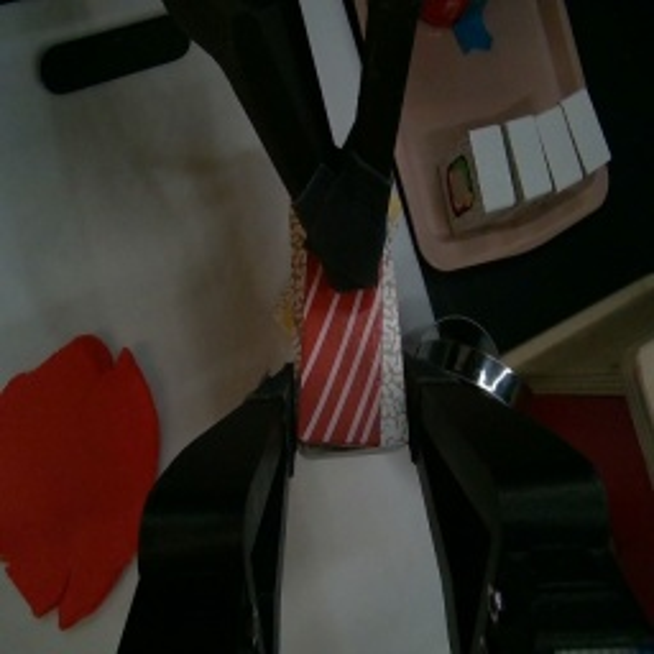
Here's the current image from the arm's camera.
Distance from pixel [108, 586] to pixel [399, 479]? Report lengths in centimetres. 15.5 centimeters or so.
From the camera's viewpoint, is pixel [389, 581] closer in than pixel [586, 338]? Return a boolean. True
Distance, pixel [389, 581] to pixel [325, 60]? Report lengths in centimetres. They're about 23.9 centimeters apart.
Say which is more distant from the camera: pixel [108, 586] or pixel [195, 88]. Probably pixel [195, 88].
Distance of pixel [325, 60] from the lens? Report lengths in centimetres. About 25.5 centimeters from the camera.
